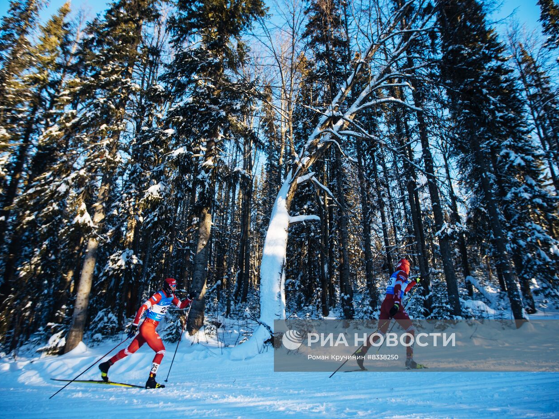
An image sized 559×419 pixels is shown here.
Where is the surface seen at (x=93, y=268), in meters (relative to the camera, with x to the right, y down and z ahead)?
(-7.00, 2.21, 9.56)

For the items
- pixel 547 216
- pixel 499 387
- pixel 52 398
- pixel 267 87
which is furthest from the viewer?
pixel 547 216

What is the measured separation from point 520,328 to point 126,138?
16.6 m

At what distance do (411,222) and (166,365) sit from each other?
18.0m

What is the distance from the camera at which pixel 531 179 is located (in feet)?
48.8

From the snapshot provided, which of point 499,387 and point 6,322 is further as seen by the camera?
point 6,322

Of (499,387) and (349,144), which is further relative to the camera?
(349,144)

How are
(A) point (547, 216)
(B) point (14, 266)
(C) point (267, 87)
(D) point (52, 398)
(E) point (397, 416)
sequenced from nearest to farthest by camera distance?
(E) point (397, 416) < (D) point (52, 398) < (C) point (267, 87) < (B) point (14, 266) < (A) point (547, 216)

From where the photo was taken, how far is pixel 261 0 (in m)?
10.3

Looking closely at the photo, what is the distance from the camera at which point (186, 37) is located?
10659mm

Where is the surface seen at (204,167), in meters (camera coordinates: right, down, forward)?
(-2.77, -1.55, 9.40)

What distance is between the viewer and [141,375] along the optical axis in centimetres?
554

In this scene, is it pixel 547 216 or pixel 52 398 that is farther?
pixel 547 216

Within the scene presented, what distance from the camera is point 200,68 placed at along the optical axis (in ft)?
32.4

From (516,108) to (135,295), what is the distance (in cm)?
1619

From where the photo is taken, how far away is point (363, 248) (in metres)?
17.6

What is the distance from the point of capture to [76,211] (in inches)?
365

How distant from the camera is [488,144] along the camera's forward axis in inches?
572

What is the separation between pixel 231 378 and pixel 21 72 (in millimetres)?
12919

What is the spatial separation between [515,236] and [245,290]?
16.5 m

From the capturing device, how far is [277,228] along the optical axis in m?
7.42

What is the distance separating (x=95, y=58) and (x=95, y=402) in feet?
39.3

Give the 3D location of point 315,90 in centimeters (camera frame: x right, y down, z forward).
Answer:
(146, -483, 1052)
